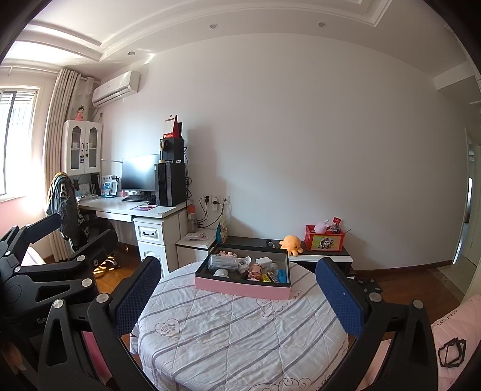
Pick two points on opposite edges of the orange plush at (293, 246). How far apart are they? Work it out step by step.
Physical size ≈ 17.6 cm
Opposite edges: (284, 237), (299, 253)
Apparent size = √((299 - 284)² + (253 - 237)²) = 22 px
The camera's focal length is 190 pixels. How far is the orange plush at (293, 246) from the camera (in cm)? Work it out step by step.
Depth = focal length × physical size / apparent size = 190 × 17.6 / 22 = 152.0 cm
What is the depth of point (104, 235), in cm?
11.9
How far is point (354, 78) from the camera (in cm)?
128.3
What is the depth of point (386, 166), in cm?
138.5
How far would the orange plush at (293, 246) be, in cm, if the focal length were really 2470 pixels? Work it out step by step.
Depth = focal length × physical size / apparent size = 2470 × 17.6 / 22 = 1976.0 cm
